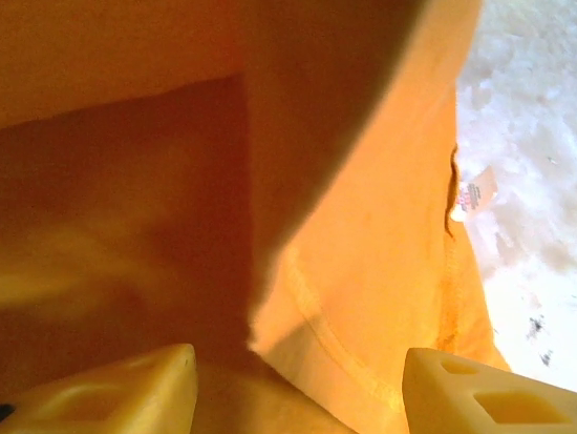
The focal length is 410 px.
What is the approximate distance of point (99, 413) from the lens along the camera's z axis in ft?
0.243

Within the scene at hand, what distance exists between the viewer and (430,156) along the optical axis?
22.0 centimetres

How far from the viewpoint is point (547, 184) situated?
0.262 meters

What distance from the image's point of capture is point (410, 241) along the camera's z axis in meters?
0.193

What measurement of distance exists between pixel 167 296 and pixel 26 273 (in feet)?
0.158

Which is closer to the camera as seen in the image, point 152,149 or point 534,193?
point 152,149

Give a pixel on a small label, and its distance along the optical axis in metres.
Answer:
[474, 193], 0.236 metres

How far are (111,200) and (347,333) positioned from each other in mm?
108

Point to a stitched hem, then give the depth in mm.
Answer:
(325,338), 162 mm

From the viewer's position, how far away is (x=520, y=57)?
1.054 feet

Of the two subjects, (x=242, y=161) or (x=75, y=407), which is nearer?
(x=75, y=407)

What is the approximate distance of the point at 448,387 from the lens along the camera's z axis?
71 millimetres

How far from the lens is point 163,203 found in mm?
170

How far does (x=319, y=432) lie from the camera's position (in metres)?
0.152

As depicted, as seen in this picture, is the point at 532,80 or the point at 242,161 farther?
the point at 532,80

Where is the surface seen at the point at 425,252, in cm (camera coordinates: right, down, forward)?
(6.5, 1.7, 19.5)

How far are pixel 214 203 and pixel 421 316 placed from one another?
0.104 meters

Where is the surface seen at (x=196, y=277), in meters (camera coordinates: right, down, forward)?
(-0.036, 0.024, 0.162)

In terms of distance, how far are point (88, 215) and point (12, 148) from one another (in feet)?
0.132
